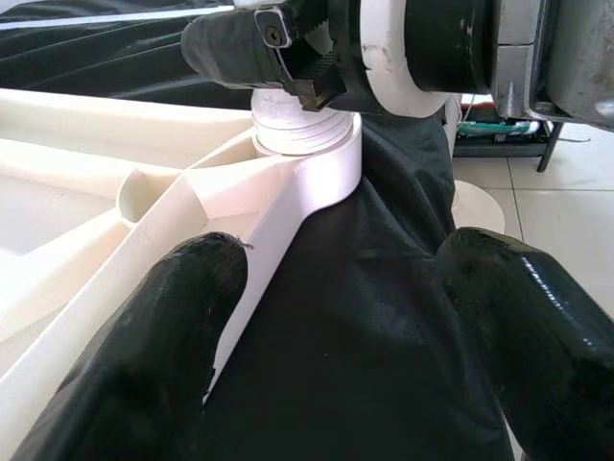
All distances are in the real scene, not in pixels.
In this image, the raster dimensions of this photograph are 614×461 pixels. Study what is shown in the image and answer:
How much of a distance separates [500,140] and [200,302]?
1.059 metres

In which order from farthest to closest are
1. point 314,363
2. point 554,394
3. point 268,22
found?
1. point 314,363
2. point 268,22
3. point 554,394

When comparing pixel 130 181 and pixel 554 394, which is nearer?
pixel 554 394

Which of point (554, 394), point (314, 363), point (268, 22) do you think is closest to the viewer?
point (554, 394)

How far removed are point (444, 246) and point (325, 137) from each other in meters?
0.108

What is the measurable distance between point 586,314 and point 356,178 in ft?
0.526

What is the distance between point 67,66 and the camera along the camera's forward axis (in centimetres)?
37.6

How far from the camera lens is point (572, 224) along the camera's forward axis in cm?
87.5

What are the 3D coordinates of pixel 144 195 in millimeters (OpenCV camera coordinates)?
(-84, -17, 197)

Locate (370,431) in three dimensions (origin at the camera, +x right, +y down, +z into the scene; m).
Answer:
(0.022, 0.072, 0.138)

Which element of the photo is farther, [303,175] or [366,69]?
[303,175]

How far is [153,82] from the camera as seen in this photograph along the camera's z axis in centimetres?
33.5

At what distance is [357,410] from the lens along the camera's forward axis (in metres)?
0.143

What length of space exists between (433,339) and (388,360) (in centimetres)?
2.0

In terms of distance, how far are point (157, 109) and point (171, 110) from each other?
0.035 ft

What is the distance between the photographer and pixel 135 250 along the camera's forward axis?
0.523 ft

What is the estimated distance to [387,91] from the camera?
0.122 m

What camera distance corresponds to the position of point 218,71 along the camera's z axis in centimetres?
15.3

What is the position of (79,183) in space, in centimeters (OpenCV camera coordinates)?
(-14.1, -2.8, 23.7)

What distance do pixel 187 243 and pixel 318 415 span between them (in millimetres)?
92

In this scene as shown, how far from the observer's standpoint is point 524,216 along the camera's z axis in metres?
0.910

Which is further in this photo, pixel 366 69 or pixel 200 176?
pixel 200 176

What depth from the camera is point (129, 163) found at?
20.6cm
